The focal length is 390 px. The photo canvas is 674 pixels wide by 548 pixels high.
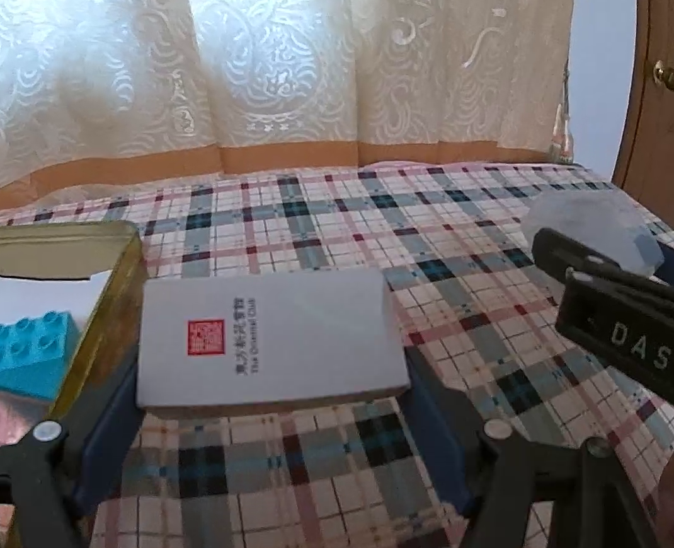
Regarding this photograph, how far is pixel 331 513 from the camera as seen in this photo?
137mm

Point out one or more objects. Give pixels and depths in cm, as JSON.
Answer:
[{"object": "red stamp", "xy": [206, 337], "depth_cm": 10.3}, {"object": "open gold tin", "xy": [113, 287], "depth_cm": 16.3}, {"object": "blue brick", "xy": [19, 350], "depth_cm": 12.7}]

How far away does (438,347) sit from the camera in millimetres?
215

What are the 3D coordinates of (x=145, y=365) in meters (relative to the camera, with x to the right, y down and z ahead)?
(-0.052, 0.026, 0.095)

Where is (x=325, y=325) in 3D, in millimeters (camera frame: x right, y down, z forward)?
(-3, 15, 111)

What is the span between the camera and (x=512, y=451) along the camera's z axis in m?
0.07

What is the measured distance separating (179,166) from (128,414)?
327 millimetres

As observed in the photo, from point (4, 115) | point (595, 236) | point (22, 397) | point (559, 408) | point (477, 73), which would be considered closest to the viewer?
point (22, 397)

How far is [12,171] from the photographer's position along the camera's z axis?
28.9cm

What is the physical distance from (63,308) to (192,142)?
0.21 m

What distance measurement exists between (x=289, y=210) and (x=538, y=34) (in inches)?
14.98

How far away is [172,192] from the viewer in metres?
0.35

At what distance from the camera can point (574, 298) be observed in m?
0.10

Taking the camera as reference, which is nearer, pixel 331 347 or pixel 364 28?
pixel 331 347

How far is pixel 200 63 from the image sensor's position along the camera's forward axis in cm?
30.1

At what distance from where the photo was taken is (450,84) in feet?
1.27

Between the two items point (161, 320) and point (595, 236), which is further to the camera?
point (595, 236)

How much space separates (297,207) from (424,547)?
11.06 inches
